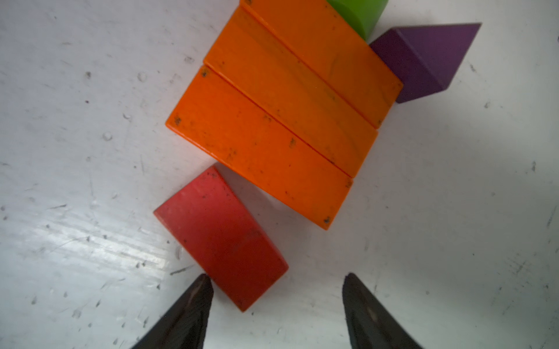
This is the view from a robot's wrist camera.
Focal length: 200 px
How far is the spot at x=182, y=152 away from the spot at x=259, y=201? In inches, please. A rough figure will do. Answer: Somewhere around 2 inches.
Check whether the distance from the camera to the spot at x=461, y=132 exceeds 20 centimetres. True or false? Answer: False.
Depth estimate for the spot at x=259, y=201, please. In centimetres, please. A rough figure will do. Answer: It's 11 centimetres away.
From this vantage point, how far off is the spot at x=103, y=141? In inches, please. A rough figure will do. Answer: I'd estimate 3 inches.
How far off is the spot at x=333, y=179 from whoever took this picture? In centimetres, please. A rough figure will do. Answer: Roughly 10 centimetres from the viewpoint.
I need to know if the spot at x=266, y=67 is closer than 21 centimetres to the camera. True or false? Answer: True.
